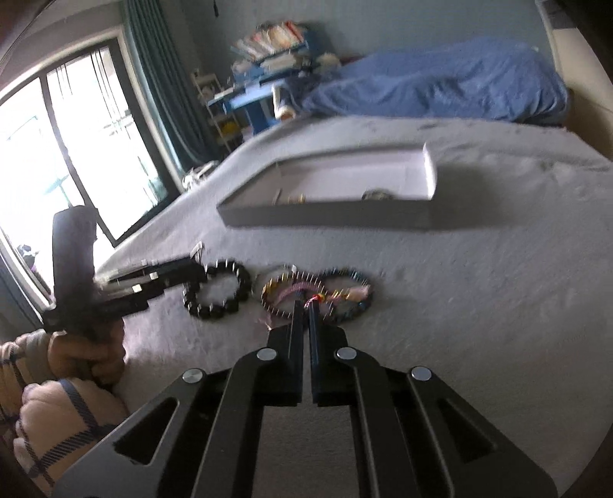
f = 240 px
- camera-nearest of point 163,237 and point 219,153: point 163,237
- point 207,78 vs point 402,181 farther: point 207,78
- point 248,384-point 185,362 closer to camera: point 248,384
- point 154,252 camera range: 375 mm
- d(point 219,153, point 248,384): 2357 mm
